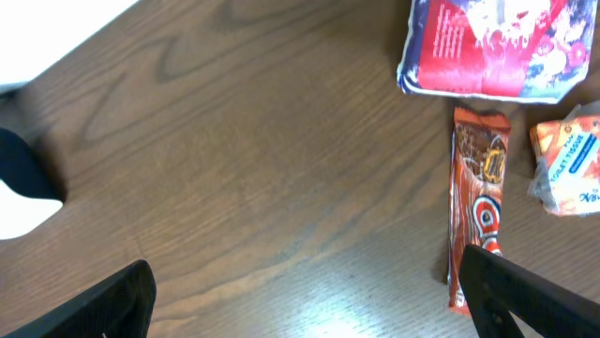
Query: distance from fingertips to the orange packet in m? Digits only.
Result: 0.254
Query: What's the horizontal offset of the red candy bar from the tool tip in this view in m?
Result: right 0.155
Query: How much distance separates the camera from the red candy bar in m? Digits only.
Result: 0.260
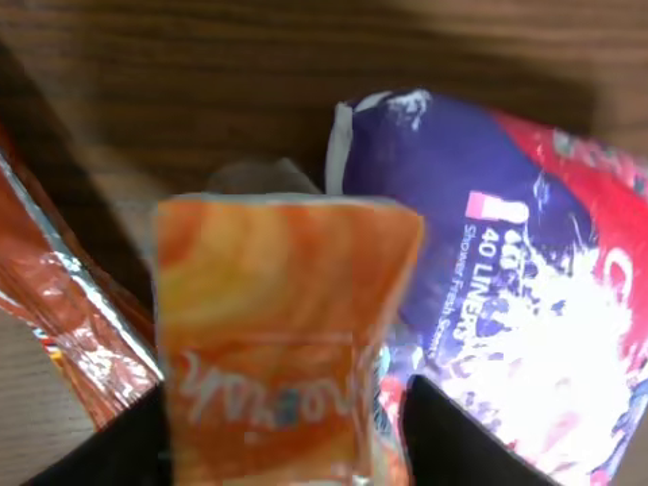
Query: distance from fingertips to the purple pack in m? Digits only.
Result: 0.067
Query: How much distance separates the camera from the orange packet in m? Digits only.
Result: 0.073
